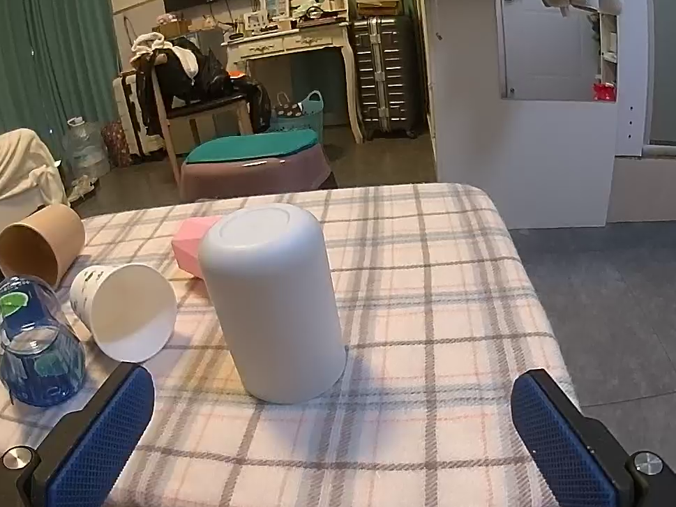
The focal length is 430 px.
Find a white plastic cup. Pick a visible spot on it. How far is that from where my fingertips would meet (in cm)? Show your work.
Where the fingertips would meet: pixel (338, 362), depth ≈ 12.9 cm
White plastic cup: pixel (263, 258), depth ≈ 20.5 cm
Forward = object depth - fingertip depth = 20.5 - 12.9 = 7.6 cm
Right of the fingertips ≈ -3.5 cm
Down from the fingertips ≈ -2.9 cm
Total distance = sqrt(forward^2 + right^2 + down^2) = sqrt(7.6^2 + (-3.5)^2 + (-2.9)^2) = 8.9 cm
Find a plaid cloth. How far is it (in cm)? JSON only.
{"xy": [402, 478], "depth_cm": 18.8}
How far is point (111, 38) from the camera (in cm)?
283.4
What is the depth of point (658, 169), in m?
1.183
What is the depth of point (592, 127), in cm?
115.6
